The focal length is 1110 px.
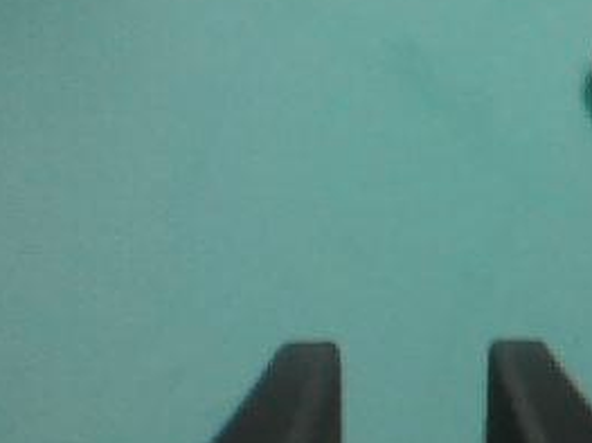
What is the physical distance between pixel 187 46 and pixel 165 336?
167 millimetres

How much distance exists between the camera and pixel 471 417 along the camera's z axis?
51.2 cm

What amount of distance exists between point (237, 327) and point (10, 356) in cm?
9.8

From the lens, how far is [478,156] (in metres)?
0.581

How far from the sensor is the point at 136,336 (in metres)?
0.519

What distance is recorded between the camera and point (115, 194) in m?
0.554

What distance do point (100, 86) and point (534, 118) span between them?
0.231 metres

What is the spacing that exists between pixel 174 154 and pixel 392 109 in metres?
0.118

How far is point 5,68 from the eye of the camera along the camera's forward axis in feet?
1.919

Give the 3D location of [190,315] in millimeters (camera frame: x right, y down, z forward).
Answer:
(-48, 43, 526)

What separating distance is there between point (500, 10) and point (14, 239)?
0.296 meters

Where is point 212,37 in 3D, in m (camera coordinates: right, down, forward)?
(-0.045, -0.101, 0.606)

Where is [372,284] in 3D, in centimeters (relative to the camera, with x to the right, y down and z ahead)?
(3.7, 3.0, 54.0)

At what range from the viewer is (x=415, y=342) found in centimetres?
52.7

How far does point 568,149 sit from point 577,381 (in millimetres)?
132

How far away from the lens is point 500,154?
58.3 cm

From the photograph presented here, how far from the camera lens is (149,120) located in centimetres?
57.6

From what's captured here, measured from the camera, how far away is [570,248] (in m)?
0.559
